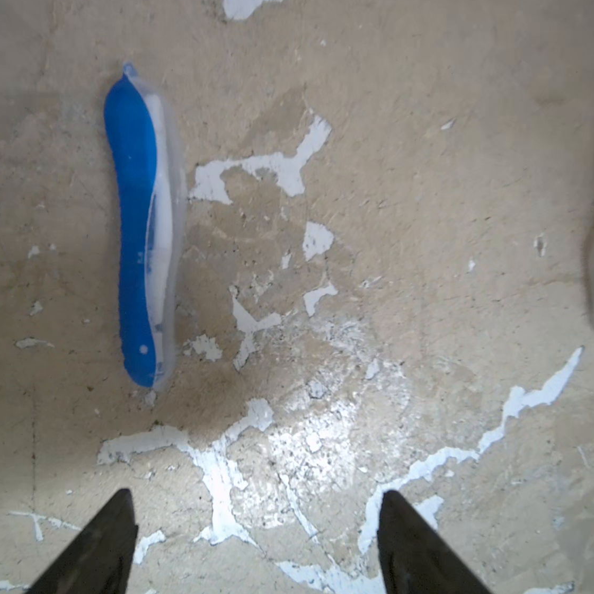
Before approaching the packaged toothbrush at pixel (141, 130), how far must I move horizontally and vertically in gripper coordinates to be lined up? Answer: 4.0 cm left, 8.4 cm up
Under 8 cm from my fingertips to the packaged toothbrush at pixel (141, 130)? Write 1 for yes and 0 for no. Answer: 0
